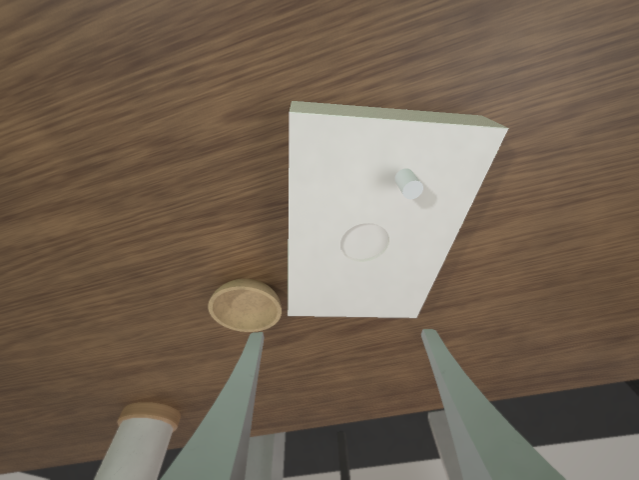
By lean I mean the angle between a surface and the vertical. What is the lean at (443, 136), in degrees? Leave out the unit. 90
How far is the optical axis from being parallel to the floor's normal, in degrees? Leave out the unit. 38
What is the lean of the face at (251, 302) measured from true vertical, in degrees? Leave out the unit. 90
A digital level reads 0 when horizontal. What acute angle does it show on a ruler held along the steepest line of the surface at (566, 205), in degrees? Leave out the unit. 0
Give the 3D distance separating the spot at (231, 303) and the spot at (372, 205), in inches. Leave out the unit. 7
